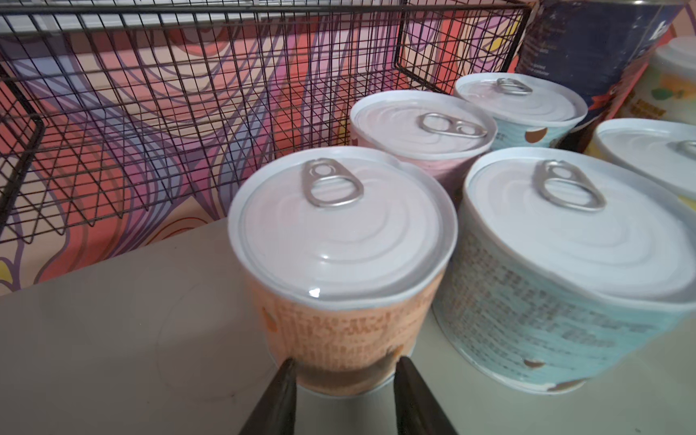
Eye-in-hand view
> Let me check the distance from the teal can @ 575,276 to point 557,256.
0.7 centimetres
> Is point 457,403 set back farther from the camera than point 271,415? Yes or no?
yes
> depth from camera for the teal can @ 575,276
7.6 centimetres
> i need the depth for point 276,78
33.5 centimetres
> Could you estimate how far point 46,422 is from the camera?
9.7 centimetres
